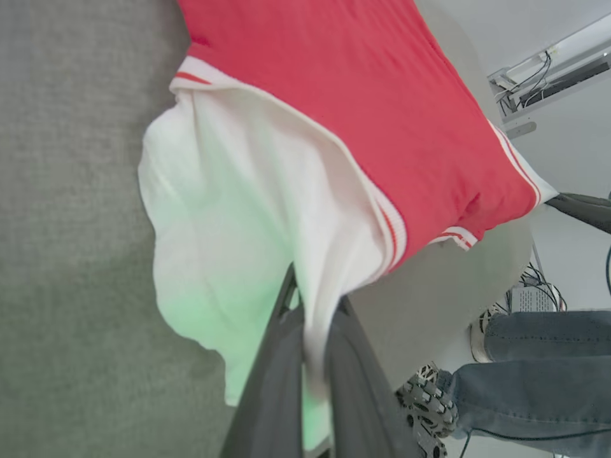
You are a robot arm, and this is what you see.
distance from the white sleeve at (226,223) to the surface at (175,394) is roughly 8.1 cm
Relative to the camera, the surface at (10,247) sits at a depth of 11.4 cm.
The white sleeve at (226,223) has a depth from the camera of 14.7 cm.
The surface at (125,179) is at a depth of 14.0 cm.
How much farther the surface at (519,48) is than the surface at (175,394) from the camera: 81.6 cm.
Measured in 3D, the distance from the surface at (73,207) to the surface at (125,179) is 2.3 cm.
The depth of the surface at (126,58) is 14.9 cm.
